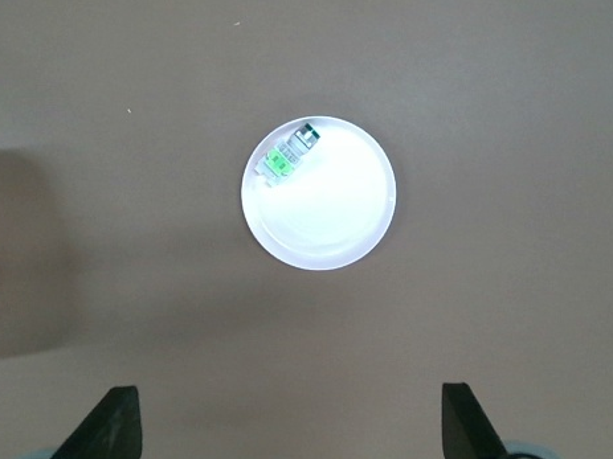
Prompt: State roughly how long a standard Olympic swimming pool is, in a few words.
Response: 50 metres long.

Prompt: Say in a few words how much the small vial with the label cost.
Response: Can't tell from the photo.

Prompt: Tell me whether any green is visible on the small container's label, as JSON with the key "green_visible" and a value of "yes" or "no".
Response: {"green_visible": "yes"}

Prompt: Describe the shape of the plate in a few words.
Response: Round and shallow.

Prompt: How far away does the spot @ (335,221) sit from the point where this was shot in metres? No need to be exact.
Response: About 0.63 m.

